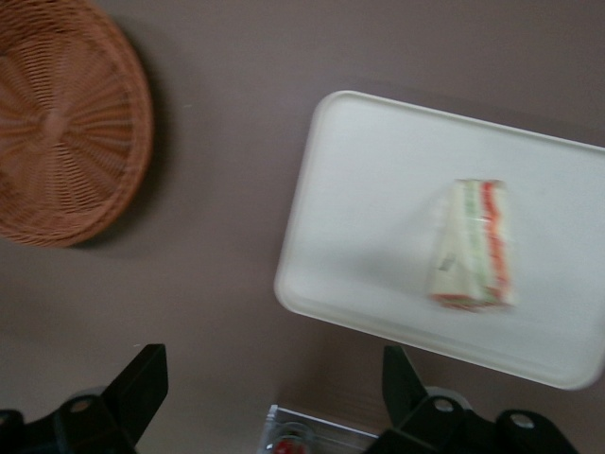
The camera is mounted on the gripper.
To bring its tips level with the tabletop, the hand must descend 28.1cm.
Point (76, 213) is 2.2cm above the tabletop.
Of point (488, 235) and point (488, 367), point (488, 367) is lower.
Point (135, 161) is 4.9cm above the tabletop.
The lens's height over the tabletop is 43.1cm.
